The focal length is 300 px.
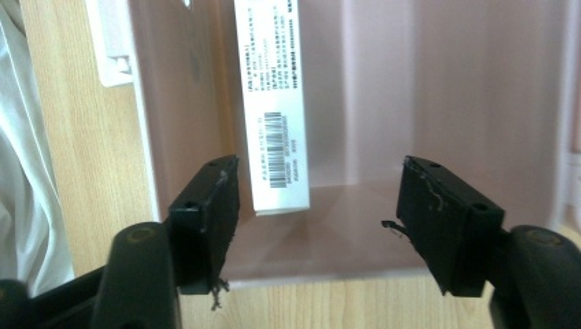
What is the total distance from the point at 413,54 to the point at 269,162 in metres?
0.149

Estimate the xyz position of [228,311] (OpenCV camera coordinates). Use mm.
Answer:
(-55, 132, 266)

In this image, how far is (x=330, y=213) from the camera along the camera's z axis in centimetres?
18.8

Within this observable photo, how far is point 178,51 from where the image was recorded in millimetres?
148

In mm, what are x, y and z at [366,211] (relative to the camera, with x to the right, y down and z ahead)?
(49, 29, 188)

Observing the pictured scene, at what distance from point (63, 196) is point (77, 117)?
6.9 cm

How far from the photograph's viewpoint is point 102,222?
0.252 m

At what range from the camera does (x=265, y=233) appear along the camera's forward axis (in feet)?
0.525

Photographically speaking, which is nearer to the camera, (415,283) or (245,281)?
(245,281)

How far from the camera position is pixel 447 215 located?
0.251 feet

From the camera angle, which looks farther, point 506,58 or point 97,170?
point 97,170

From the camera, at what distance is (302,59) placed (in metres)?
0.222

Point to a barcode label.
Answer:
(276, 151)

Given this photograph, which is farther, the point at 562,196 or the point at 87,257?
the point at 87,257

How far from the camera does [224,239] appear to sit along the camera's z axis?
0.085 m

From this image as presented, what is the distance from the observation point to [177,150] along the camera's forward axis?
13.6 cm

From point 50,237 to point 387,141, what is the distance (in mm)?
304

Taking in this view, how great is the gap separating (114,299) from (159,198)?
0.232 feet
